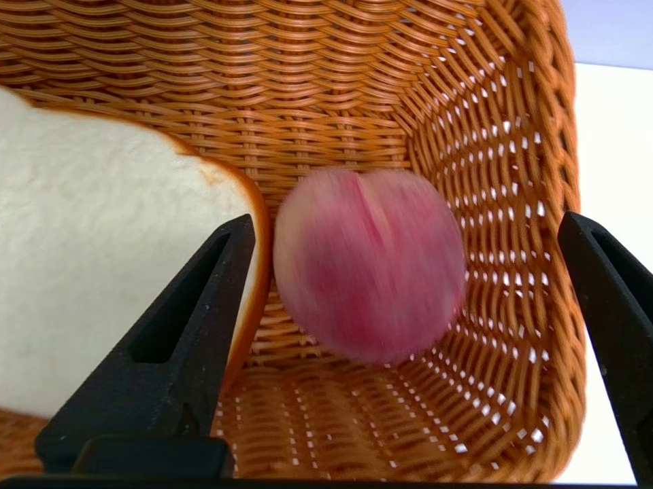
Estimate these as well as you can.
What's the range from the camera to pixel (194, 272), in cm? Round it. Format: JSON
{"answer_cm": 10}
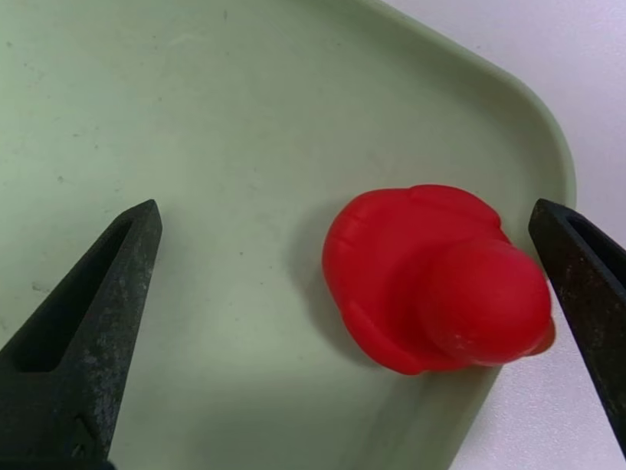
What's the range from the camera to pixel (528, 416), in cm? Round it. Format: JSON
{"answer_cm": 14}
